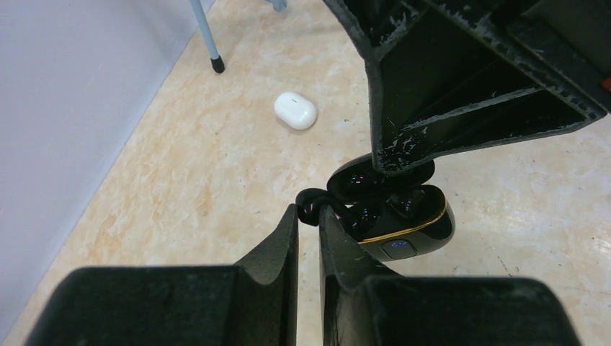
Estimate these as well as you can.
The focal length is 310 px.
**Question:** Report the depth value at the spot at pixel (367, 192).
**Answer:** Roughly 14.9 centimetres.

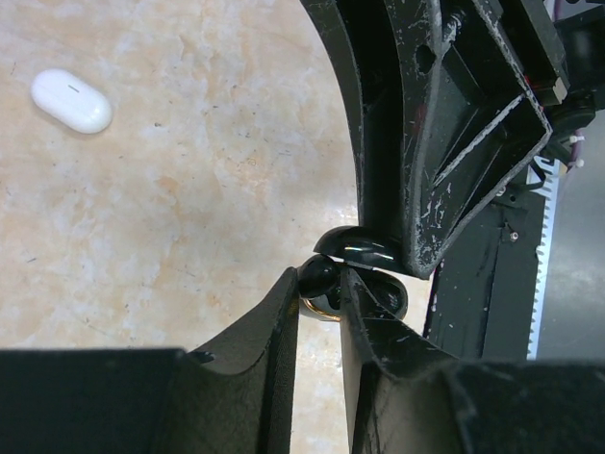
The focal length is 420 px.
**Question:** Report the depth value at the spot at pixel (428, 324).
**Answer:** Roughly 41.7 centimetres.

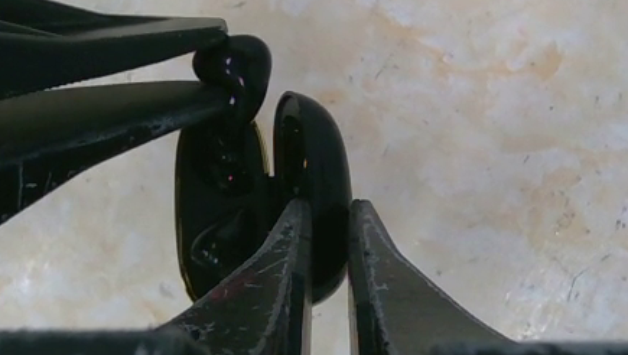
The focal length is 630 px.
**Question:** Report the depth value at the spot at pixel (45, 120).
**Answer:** Roughly 12.0 centimetres.

